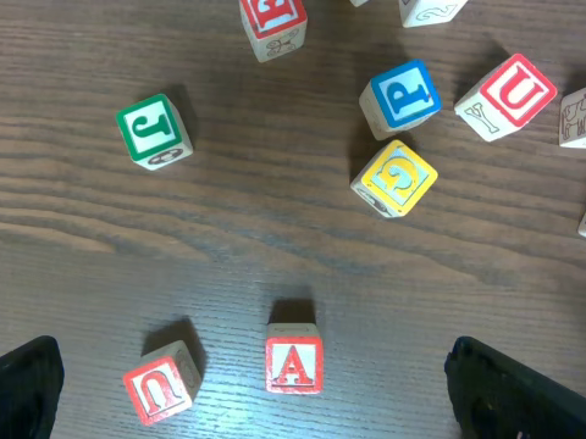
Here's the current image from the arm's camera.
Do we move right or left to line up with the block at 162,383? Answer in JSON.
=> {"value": "left"}
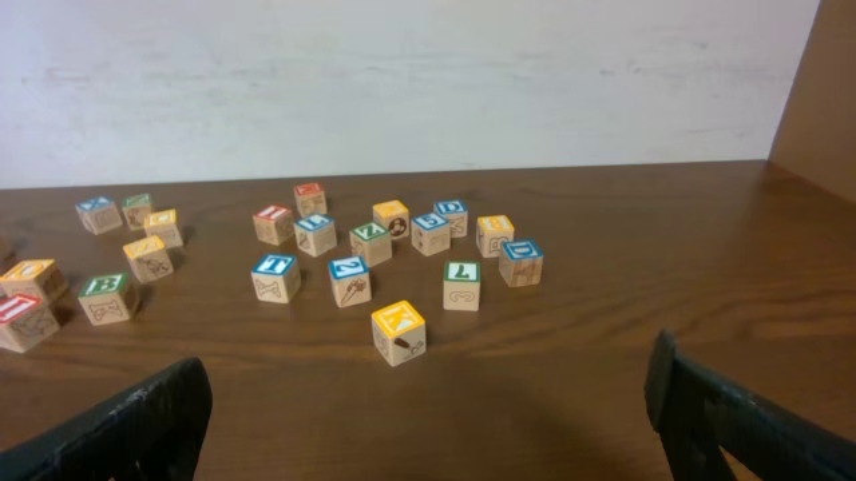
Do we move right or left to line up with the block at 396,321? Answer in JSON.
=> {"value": "left"}
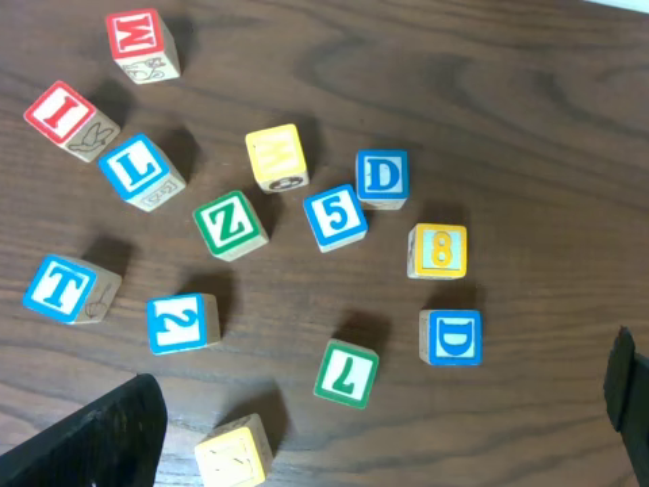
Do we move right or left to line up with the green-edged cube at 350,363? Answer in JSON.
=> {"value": "left"}
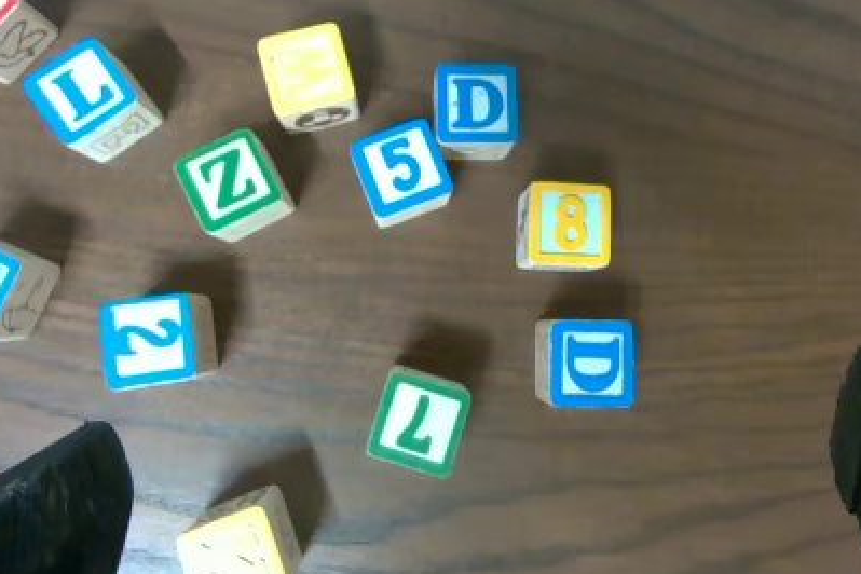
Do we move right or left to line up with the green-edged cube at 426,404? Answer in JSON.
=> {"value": "left"}
